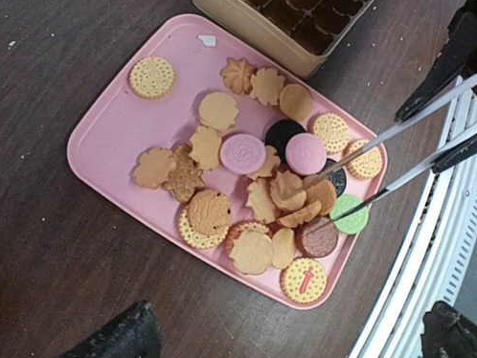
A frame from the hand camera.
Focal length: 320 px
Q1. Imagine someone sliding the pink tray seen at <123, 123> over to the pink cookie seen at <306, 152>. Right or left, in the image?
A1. right

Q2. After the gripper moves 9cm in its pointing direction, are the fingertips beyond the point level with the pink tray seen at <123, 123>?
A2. no

